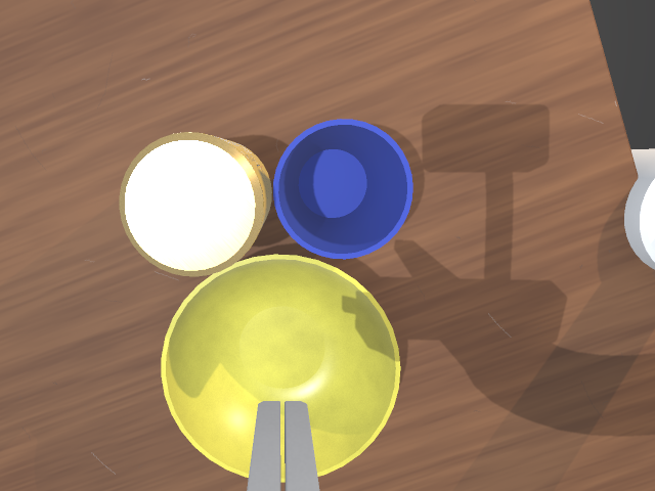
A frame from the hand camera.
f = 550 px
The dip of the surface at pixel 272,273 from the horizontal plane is 50 deg.
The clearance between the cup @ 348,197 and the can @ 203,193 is 0.4 cm.
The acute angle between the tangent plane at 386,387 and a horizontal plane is 70 deg.
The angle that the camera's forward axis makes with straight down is 10 deg.
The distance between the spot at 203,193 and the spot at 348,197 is 13.5 cm.
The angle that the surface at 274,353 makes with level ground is 0 deg.
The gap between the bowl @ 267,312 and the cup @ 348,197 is 1.3 cm.
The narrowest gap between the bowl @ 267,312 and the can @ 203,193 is 0.6 cm.
